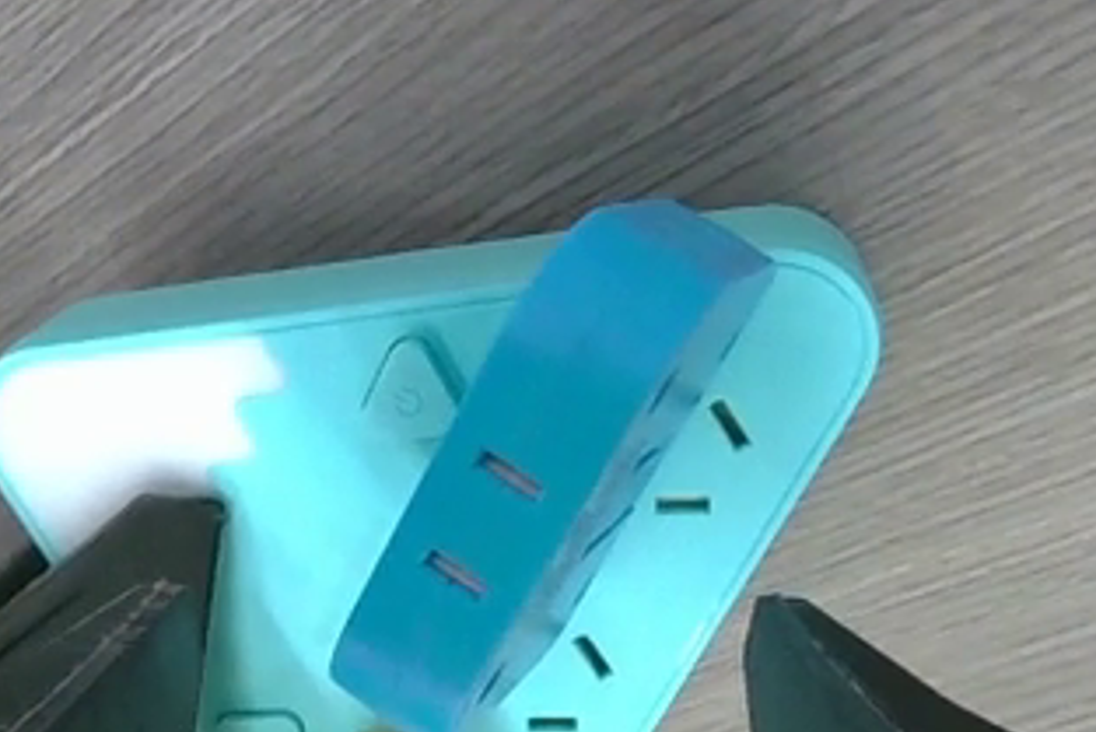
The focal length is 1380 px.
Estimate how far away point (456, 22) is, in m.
0.219
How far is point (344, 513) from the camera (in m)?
0.200
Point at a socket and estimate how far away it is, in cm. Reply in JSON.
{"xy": [295, 394], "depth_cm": 19.5}
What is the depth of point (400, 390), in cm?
19.1
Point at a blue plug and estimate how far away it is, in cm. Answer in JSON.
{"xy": [607, 351], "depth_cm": 14.2}
